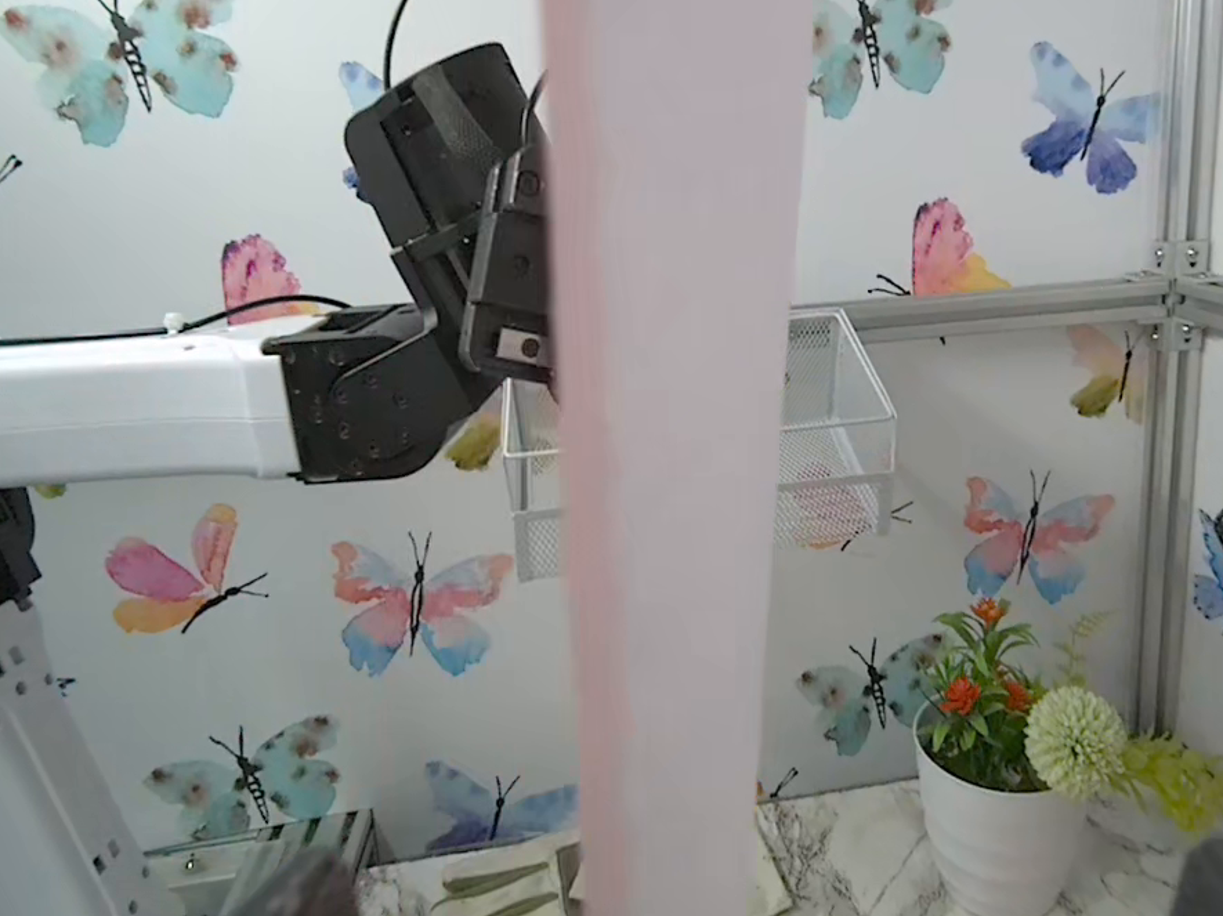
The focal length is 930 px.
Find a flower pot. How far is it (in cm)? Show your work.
Pixel: (998, 836)
Edges: (925, 824), (1069, 872)
Size in pixels = sqrt((1069 - 925)^2 + (872 - 824)^2) = 152 px
Real size: about 10.2 cm
Depth = focal length * real size / size in pixels = 930 * 10.2 / 152 = 62.4 cm
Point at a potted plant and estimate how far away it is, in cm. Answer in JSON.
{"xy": [1026, 749], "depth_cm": 63.8}
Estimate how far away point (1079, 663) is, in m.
0.878
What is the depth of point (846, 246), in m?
0.773
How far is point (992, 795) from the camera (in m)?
0.619
